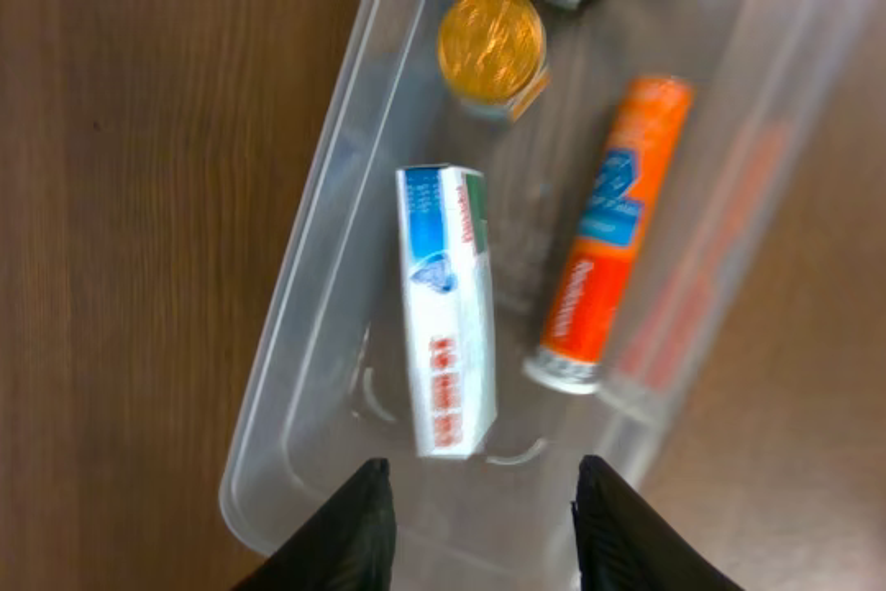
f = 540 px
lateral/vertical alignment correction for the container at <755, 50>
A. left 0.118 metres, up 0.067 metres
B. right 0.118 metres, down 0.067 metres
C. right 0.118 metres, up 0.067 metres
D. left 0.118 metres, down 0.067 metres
C
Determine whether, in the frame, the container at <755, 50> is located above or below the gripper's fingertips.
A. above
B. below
A
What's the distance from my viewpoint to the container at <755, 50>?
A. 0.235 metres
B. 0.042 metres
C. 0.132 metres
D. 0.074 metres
A
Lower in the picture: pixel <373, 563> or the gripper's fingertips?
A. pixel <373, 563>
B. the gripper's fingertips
A
